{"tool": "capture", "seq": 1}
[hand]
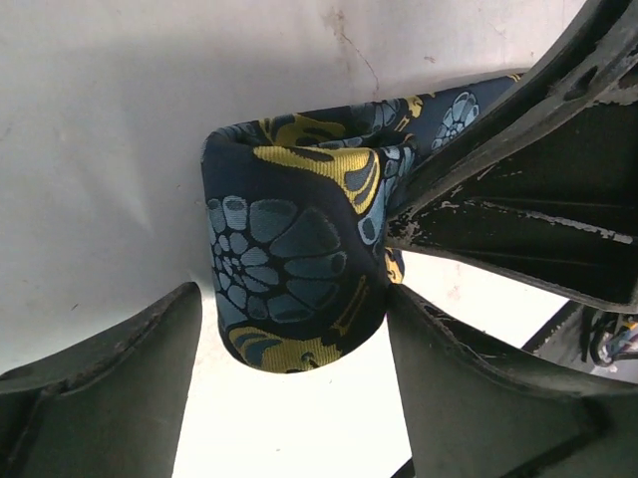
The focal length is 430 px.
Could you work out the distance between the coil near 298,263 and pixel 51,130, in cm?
7.5
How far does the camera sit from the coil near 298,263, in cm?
11.0
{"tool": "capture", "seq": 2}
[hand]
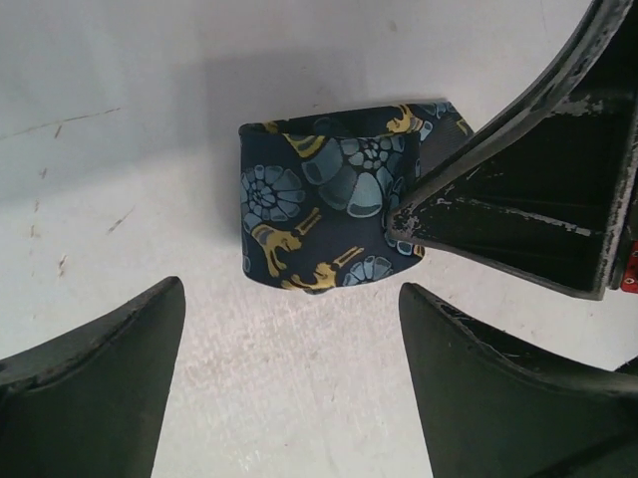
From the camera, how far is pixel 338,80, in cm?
23.1
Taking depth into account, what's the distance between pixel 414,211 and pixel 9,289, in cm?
18.1
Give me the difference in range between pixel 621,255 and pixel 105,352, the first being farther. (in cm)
4.8
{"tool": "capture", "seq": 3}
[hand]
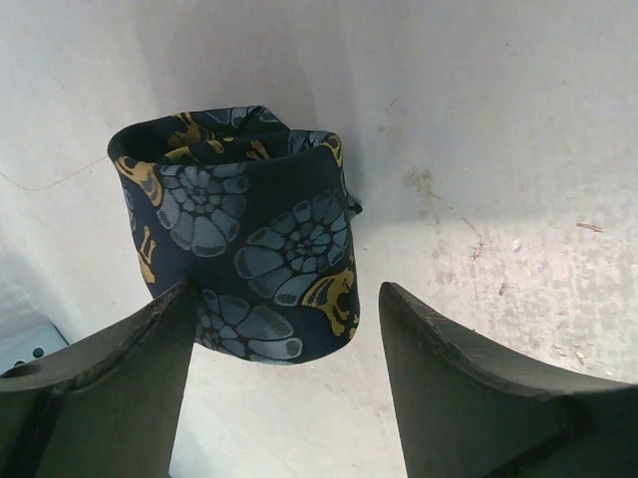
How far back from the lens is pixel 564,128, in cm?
13.4
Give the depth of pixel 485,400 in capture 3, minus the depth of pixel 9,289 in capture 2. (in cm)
-11.6
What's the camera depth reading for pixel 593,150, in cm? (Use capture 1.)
11.8
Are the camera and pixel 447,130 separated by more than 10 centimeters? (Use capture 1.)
Yep
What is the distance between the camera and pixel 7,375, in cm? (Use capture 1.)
6.7
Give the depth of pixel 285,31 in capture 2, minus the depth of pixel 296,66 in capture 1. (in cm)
6.1
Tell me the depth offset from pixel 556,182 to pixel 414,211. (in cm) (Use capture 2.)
3.2
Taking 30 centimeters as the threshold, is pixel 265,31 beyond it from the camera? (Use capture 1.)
Nope
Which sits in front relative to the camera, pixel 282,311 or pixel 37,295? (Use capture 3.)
pixel 282,311
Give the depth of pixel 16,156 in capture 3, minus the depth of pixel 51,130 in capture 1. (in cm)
13.9
